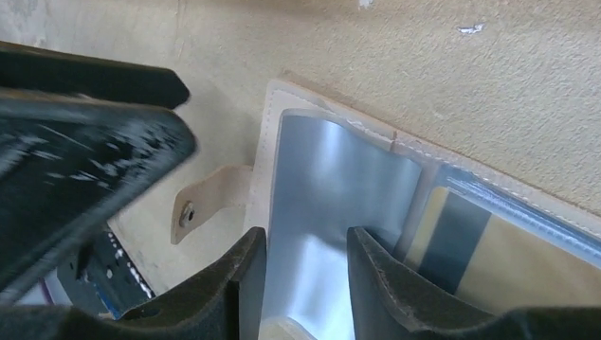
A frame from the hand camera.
**Question:** Let me know the depth of the point at [78, 29]. Report lengths in mm. Number only.
**Answer:** 284

**Question:** From where this photo was taken, how far away is the point at [376, 280] in mm? Number only.
**Answer:** 92

**Question:** Could you estimate how far the point at [393, 66] is from the camera in mm? Number only.
**Answer:** 132

**Question:** The point at [312, 238] or the point at [533, 162]: which one is nearer the camera?
**Answer:** point at [533, 162]

**Question:** Which one is deeper in the image, the point at [114, 75] or the point at [235, 176]?
**Answer:** point at [235, 176]

